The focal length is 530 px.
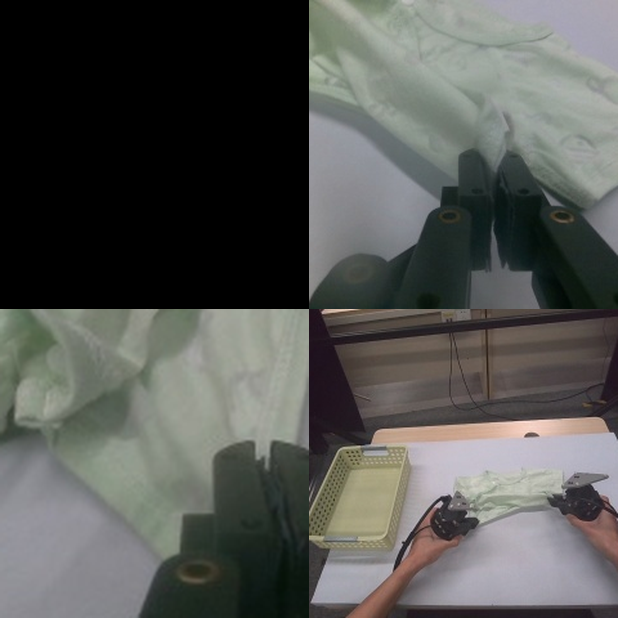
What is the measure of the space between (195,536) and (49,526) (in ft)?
0.147

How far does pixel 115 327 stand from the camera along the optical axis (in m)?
0.118

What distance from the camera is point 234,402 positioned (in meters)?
0.109

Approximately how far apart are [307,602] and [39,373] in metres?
0.067

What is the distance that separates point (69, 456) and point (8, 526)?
2.8 cm

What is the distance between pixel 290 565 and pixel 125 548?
33mm

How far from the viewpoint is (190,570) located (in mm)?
72

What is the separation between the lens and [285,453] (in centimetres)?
9.4

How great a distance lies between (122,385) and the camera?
0.111 metres

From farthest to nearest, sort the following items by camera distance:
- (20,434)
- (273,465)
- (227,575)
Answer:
1. (20,434)
2. (273,465)
3. (227,575)

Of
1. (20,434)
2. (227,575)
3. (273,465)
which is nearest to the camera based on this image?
(227,575)

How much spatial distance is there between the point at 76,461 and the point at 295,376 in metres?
0.048

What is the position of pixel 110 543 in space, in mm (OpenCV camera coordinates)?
(-8, 14, 97)

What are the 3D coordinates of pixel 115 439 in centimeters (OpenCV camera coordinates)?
(-0.7, -0.5, 10.4)

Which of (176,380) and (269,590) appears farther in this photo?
(176,380)

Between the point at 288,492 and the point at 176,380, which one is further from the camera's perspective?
the point at 176,380

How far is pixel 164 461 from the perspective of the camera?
0.101 m

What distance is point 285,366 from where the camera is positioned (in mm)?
111

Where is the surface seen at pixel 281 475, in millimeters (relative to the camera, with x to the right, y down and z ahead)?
(22, 2, 89)

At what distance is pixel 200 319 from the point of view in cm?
12.5

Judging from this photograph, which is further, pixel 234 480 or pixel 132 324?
pixel 132 324

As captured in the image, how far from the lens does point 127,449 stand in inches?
4.04
